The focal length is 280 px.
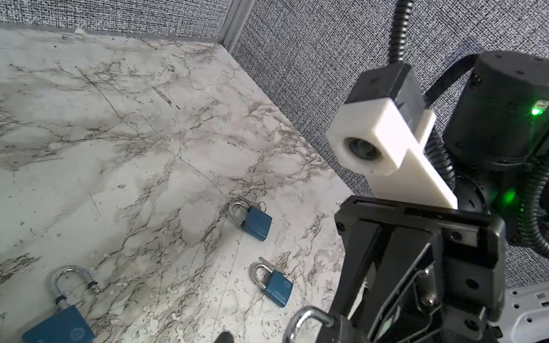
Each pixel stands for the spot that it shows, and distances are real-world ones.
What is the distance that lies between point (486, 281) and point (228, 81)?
620mm

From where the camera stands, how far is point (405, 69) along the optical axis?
0.132m

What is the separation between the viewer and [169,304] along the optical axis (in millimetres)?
302

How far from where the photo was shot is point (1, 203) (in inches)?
11.17

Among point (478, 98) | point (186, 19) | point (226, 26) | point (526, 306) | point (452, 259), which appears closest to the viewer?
point (452, 259)

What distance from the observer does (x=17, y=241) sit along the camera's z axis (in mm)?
270

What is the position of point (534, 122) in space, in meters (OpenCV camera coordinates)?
(0.158, -0.028, 0.160)

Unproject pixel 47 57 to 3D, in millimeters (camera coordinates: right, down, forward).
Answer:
(-325, -152, 426)

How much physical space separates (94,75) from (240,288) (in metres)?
0.379

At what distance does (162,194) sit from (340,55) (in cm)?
51.2

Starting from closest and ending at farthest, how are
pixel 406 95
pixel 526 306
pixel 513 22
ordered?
pixel 406 95 < pixel 526 306 < pixel 513 22

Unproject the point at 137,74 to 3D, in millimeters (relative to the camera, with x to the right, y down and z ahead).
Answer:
(-239, -158, 509)

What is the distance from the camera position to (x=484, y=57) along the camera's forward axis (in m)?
0.178

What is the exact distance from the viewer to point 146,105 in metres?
0.474

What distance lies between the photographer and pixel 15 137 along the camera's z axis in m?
0.332

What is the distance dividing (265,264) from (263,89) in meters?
0.532

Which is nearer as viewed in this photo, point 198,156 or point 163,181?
point 163,181

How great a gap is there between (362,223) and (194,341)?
231 millimetres

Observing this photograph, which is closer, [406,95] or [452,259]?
[406,95]

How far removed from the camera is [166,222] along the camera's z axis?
361 millimetres

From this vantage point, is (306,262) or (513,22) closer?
(306,262)

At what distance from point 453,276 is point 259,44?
0.742 metres

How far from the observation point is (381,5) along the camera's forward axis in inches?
23.55
